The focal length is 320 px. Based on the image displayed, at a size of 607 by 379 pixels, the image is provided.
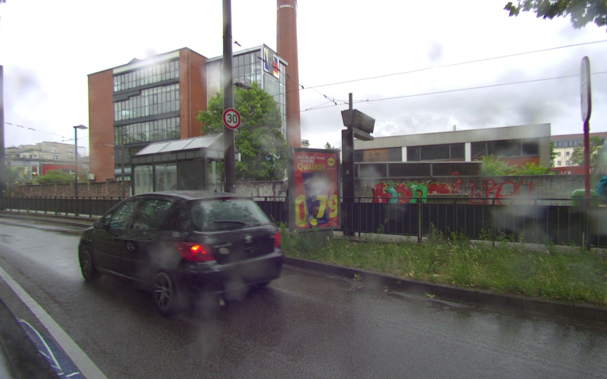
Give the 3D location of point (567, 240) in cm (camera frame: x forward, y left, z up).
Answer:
(597, -488, -91)

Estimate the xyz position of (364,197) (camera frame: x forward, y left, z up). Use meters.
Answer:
(7.86, -1.48, -0.19)

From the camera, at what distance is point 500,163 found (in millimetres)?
16781

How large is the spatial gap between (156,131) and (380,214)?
127 ft

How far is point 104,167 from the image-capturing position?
145ft

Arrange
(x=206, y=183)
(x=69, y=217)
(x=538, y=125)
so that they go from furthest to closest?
(x=538, y=125) → (x=69, y=217) → (x=206, y=183)

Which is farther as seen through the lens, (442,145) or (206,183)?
(442,145)

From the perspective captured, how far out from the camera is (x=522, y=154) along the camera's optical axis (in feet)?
76.9

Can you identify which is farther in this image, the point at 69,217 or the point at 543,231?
the point at 69,217

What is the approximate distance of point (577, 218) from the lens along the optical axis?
19.3 ft

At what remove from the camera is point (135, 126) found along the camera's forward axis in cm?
4475

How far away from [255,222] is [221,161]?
891 centimetres

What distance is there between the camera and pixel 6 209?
70.1 feet

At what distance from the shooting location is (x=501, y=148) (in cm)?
2142

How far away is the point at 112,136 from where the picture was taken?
143 ft

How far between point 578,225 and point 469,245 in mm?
2006

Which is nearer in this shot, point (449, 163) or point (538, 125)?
point (449, 163)

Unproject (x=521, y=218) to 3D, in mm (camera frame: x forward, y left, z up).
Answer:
(6293, -4256, -555)

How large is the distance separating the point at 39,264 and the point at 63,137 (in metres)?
23.9

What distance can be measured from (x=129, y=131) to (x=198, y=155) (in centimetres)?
3756

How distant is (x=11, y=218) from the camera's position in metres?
19.2

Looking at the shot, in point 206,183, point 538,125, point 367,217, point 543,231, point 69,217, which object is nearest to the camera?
point 543,231

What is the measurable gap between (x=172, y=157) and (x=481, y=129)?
1905cm
